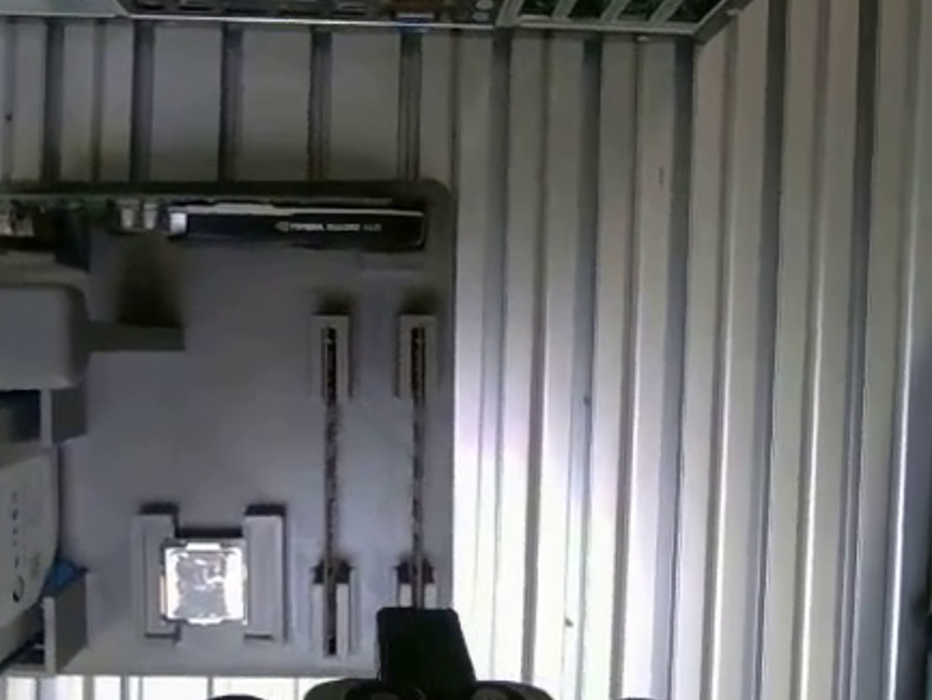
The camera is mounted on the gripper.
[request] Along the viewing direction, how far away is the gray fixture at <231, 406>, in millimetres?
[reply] 366 mm.
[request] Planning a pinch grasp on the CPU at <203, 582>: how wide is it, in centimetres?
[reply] 3.6 cm.
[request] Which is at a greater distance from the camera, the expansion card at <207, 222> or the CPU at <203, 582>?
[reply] The CPU.
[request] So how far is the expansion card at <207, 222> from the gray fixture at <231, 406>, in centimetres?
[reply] 9.9 cm.
